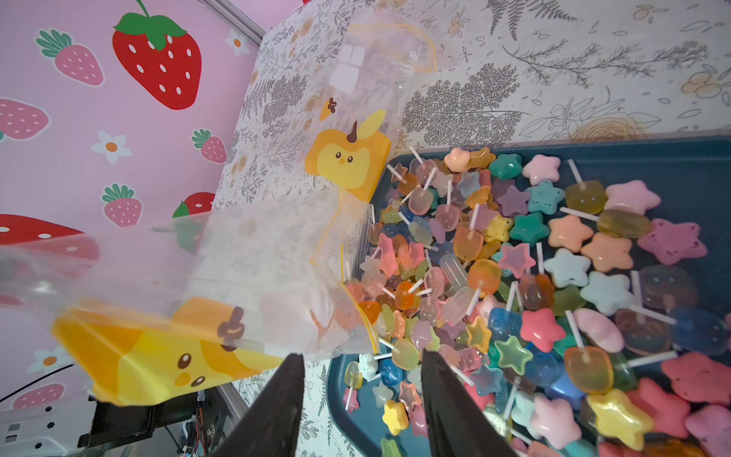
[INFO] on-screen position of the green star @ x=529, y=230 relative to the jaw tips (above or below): above
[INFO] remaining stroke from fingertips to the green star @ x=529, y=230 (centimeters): 10
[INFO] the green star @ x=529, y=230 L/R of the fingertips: right
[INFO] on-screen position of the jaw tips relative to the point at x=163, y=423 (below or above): above
